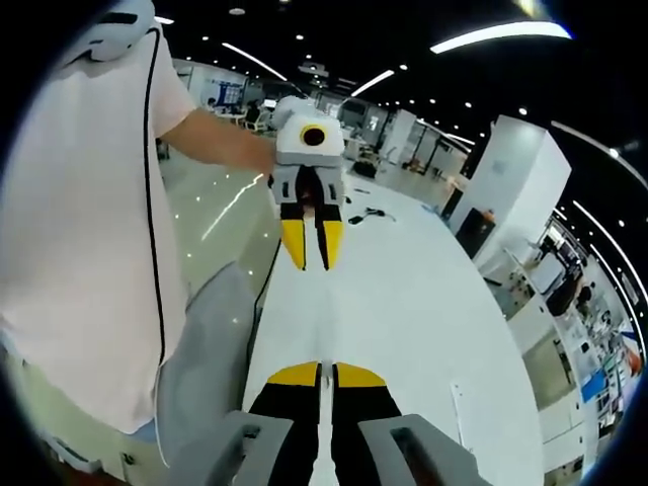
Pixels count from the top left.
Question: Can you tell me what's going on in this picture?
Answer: A person in a light-coloured shirt holds a gripper with yellow-tipped jaws over a long white table in a large indoor workspace, with another yellow-and-black gripper in the foreground.

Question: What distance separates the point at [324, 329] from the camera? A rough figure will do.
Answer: ~552mm

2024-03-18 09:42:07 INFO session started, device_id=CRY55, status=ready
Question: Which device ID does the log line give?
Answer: CRY55

